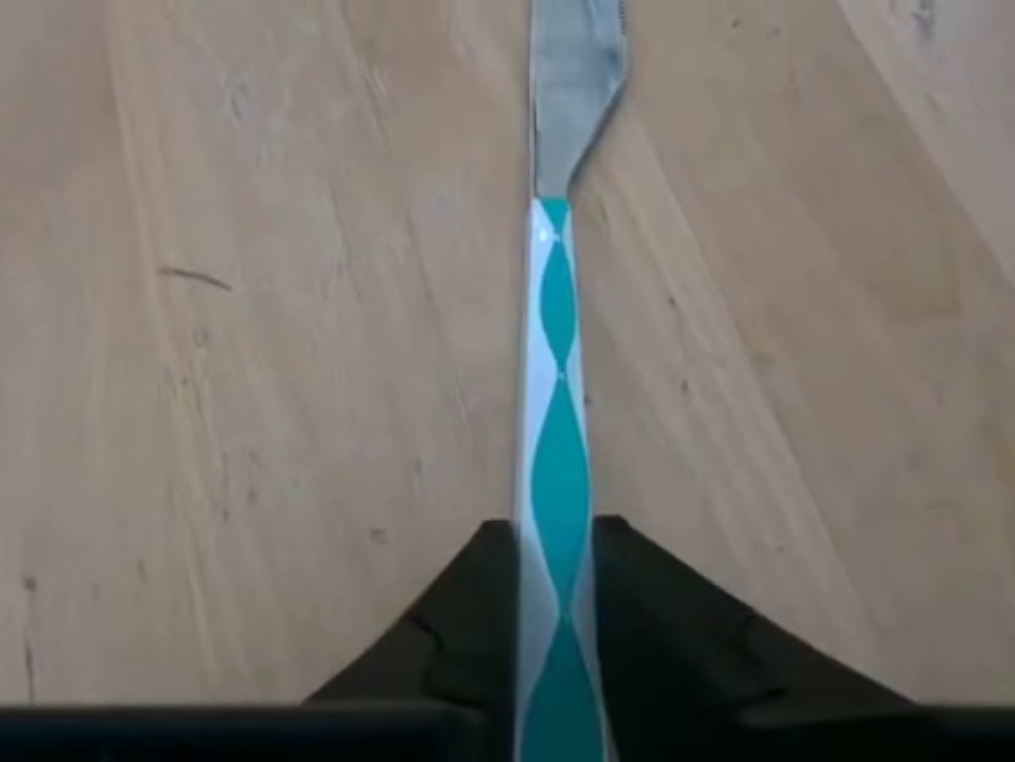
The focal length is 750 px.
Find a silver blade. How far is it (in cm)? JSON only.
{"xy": [577, 56], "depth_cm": 10.5}
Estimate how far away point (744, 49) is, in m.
0.105
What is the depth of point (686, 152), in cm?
10.1
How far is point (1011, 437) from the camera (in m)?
0.090
